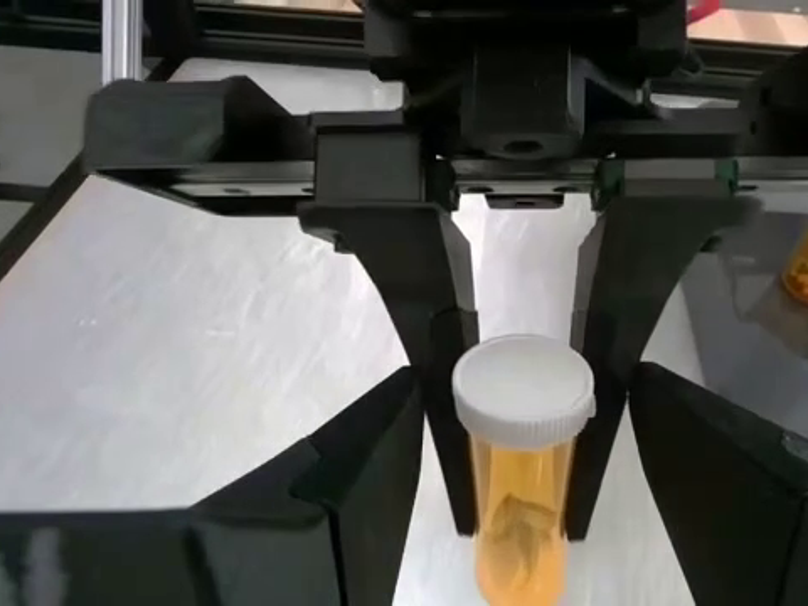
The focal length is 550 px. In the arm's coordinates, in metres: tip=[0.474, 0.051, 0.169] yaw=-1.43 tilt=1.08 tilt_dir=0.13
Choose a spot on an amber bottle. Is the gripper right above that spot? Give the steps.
Amber bottle: pixel (522, 463)
Spot straight below the gripper: (540, 393)
Error right in the image ≈ -0.004 m
Error up in the image ≈ -0.014 m
Image right, in the arm's axes = (cos(yaw), sin(yaw)) = (cos(-1.43), sin(-1.43)) = (0.140, -0.990)
Image up, in the arm's axes = (-sin(yaw), cos(yaw)) = (0.990, 0.140)
Move = error right × image right + error up × image up = -0.004 × (0.140, -0.990) + (-0.014) × (0.990, 0.140) = (-0.014, 0.002) m
New position = tip + move = (0.474, 0.051) + (-0.014, 0.002) = (0.460, 0.053) m
Distance to move = √((-0.014)² + 0.002²) = 0.014 m
Lined up (within 0.02 m)? 0.014 < 0.02, so yes
